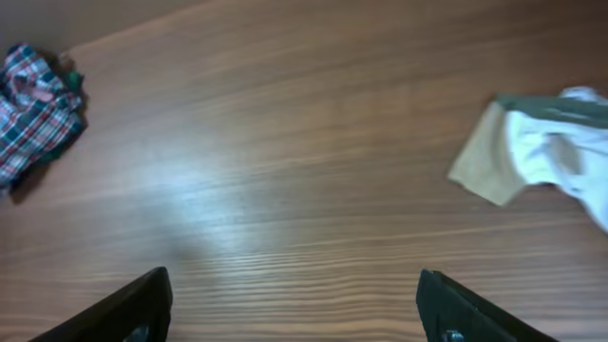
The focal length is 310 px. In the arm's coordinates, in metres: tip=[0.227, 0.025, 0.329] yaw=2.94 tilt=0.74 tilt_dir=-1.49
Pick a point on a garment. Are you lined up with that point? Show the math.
Garment: at (537, 143)
Going straight down, the gripper lands at: (365, 264)
Gap right in the picture ≈ 0.216 m
Gap up in the picture ≈ 0.145 m
Picture right, in the arm's axes = (cos(yaw), sin(yaw)) = (cos(2.94), sin(2.94)) = (-0.980, 0.200)
Picture up, in the arm's axes = (-sin(yaw), cos(yaw)) = (-0.200, -0.980)
Move = gap right * picture right + gap up * picture up = 0.216 * (-0.980, 0.200) + 0.145 * (-0.200, -0.980) = (-0.241, -0.099) m
Target = tip + move = (0.227, 0.025) + (-0.241, -0.099) = (-0.014, -0.074) m
Length of the move = sqrt((-0.241)^2 + (-0.099)^2) = 0.261 m
Lined up (within 0.02 m)? 0.261 >= 0.02, so no
